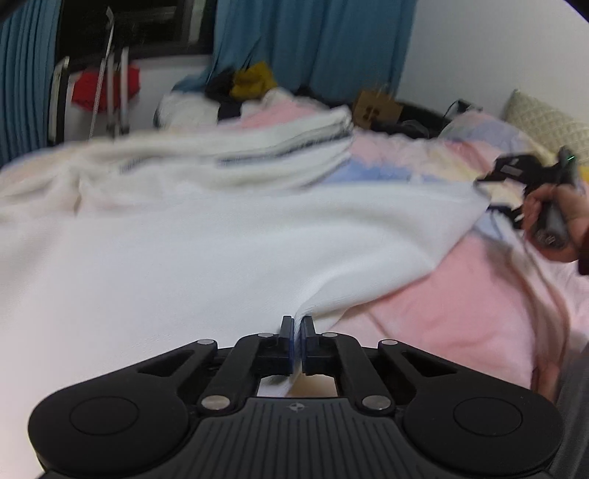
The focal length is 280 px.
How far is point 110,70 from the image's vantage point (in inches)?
33.25

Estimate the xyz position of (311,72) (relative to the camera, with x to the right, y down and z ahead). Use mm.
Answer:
(106, -1205, 1493)

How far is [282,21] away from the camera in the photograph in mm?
1178

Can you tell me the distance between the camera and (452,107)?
1.441 m

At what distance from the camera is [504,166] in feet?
1.110

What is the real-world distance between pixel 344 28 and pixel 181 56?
1.059 m

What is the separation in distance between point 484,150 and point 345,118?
2.202 feet

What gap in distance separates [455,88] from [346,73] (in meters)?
0.774

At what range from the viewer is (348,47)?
1.449 metres

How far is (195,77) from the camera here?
1.099m

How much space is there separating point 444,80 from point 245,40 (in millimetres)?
1362

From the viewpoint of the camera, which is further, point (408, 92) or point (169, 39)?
point (408, 92)

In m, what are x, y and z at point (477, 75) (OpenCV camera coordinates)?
(1.185, -1.192, 1.206)

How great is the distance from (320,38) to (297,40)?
0.160 m

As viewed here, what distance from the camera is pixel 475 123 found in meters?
0.952

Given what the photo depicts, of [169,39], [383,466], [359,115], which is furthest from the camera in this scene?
[359,115]

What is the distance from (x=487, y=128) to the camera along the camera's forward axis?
0.907 meters

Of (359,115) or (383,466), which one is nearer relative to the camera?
(383,466)

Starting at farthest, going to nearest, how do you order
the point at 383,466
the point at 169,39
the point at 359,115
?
the point at 359,115 > the point at 169,39 > the point at 383,466

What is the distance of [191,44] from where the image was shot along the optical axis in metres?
1.143

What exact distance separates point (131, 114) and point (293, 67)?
1.001m

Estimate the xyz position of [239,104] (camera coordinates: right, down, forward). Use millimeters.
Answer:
(-231, -637, 1005)

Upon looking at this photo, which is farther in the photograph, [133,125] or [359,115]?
[359,115]
